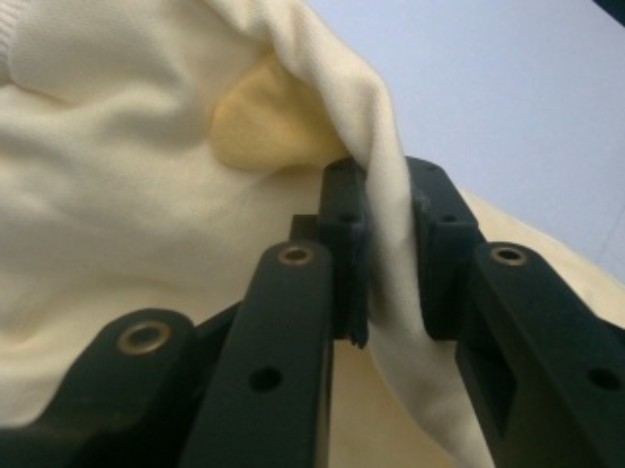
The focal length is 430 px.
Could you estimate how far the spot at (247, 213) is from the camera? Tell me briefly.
That's 127mm.
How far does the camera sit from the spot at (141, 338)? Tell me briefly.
Close to 66mm.
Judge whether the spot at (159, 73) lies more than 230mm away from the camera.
No
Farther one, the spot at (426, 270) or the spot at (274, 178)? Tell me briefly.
The spot at (274, 178) is deeper.
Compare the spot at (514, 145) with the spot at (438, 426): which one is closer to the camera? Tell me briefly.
Looks like the spot at (438, 426).
